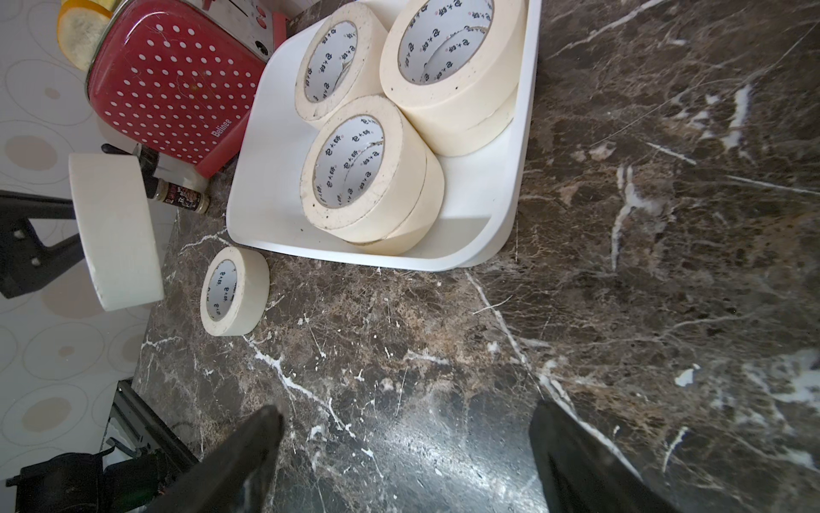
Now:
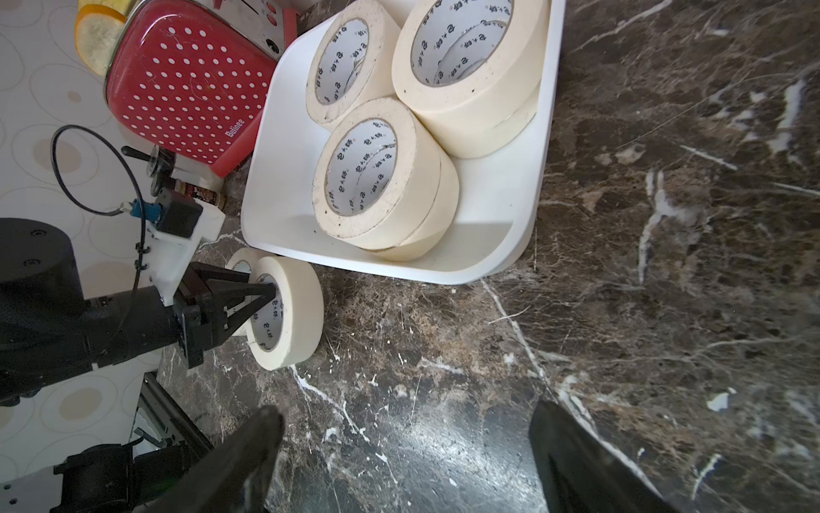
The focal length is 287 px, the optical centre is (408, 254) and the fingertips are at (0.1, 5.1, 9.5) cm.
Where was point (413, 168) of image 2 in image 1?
[400, 161]
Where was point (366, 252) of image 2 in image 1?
[353, 245]
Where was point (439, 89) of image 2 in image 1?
[424, 87]
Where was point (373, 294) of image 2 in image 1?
[360, 290]
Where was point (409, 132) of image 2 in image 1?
[396, 127]
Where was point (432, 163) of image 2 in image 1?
[418, 158]
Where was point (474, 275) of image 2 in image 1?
[458, 261]
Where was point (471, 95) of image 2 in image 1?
[455, 92]
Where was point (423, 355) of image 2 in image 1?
[409, 347]
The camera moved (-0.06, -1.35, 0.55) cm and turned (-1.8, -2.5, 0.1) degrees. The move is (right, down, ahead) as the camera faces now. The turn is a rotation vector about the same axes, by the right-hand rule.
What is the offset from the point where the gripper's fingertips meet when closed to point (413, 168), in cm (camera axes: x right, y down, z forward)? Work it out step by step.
Same point in image 1: (400, 161)
Lens distortion: small
Without the rotation = (400, 161) rotated by (1.8, 2.5, -0.1) degrees = (412, 151)
Shift in y = 151 - 168 = -17 px
Pixels from centre = 151 - 254 = -103 px
Depth = (focal length × move down - pixels from centre × move ahead) / shift = (287 × (-1.35) - (-103) × 0.55) / (-17) = (-387.45 - (-56.65)) / (-17) = -330.8 / (-17) = 19.5 cm
Right of the camera ≈ 0.4 cm
Down from the camera ≈ -5.4 cm
Offset = (right, down, depth) - fingertips = (0.4, -5.4, 19.5) - (0.1, 5.1, 9.5) = (0.3, -10.5, 10.0) cm
Between the fingers? no
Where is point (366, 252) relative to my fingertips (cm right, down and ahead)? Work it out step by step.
Same point in image 1: (353, 245)
Lens distortion: small, but non-square pixels can throw off triangulation
Depth by eye ≈ 26.0 cm
Right of the camera = (x - centre x) × depth / focal length = (366 - 408) × 26.0 / 287 = -3.8 cm
Down from the camera = (y - centre y) × depth / focal length = (252 - 254) × 26.0 / 287 = -0.2 cm
Offset = (right, down, depth) - fingertips = (-3.8, -0.2, 26.0) - (0.1, 5.1, 9.5) = (-3.9, -5.3, 16.5) cm
Between the fingers? no
